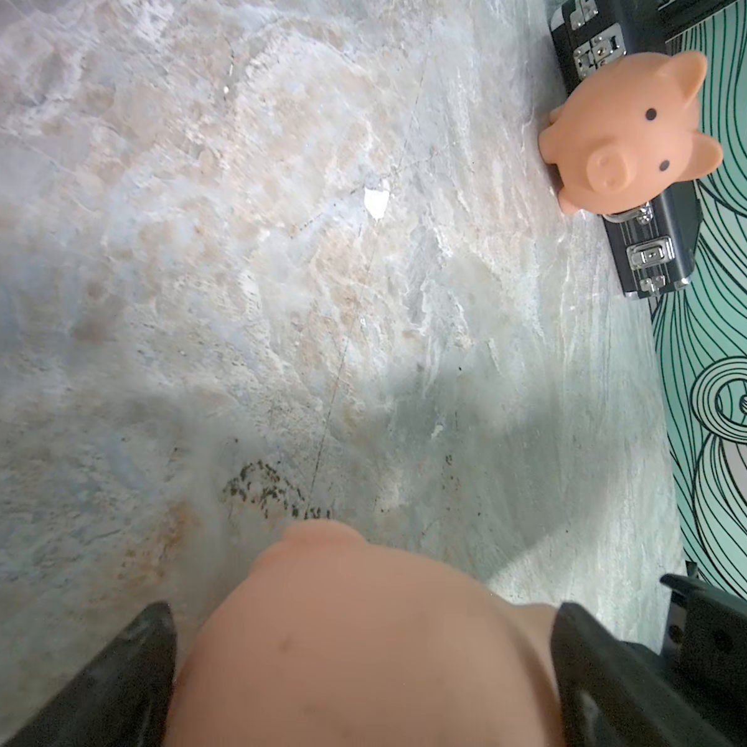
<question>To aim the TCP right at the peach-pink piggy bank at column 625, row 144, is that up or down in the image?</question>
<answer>up</answer>
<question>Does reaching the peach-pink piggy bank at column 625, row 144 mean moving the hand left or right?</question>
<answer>right</answer>
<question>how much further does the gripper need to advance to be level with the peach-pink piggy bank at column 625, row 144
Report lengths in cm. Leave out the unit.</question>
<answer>29.4</answer>
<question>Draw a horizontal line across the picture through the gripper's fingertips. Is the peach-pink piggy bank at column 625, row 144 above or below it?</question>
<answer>above</answer>
